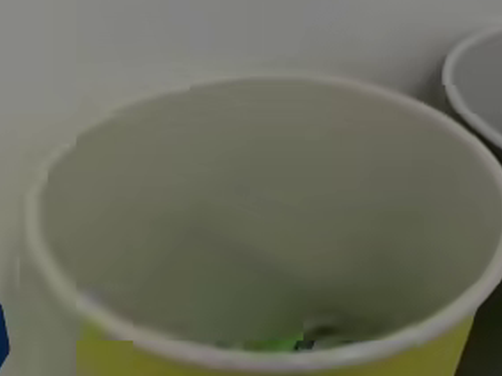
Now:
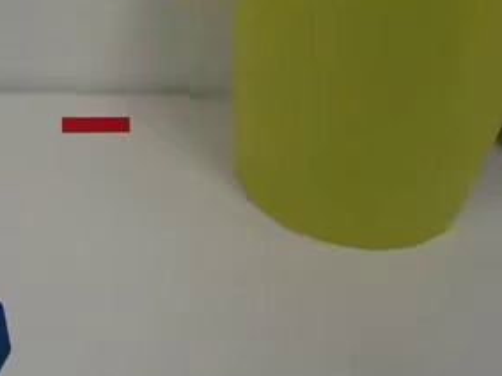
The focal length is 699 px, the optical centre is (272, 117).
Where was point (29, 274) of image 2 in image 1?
out of view
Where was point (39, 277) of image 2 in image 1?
out of view
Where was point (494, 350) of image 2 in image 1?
out of view
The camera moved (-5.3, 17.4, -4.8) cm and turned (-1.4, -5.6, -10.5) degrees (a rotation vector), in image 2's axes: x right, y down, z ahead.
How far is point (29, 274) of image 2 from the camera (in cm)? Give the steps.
In image 1: out of view, so can't triangulate
Depth ≈ 36.7 cm
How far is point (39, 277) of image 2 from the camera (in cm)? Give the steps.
In image 1: out of view, so can't triangulate
Depth ≈ 36.5 cm
